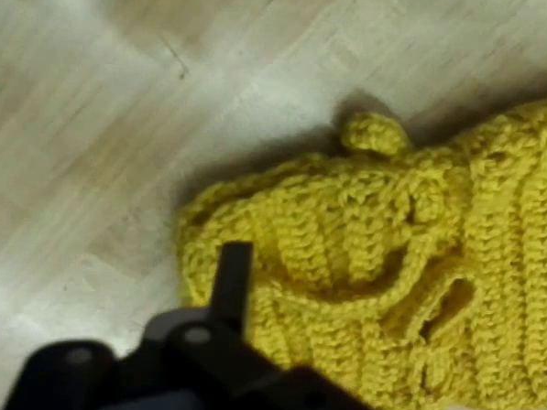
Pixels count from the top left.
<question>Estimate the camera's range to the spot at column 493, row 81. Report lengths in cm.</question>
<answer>Approx. 25.5 centimetres</answer>
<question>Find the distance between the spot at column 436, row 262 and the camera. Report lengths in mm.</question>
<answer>Approx. 268 millimetres</answer>
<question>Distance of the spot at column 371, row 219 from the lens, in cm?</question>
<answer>Approx. 25.0 centimetres</answer>
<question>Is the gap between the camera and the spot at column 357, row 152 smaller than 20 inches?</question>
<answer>Yes</answer>
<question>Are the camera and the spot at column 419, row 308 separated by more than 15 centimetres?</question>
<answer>Yes</answer>
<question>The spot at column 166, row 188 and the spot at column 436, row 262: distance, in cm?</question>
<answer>Approx. 11.1 centimetres</answer>
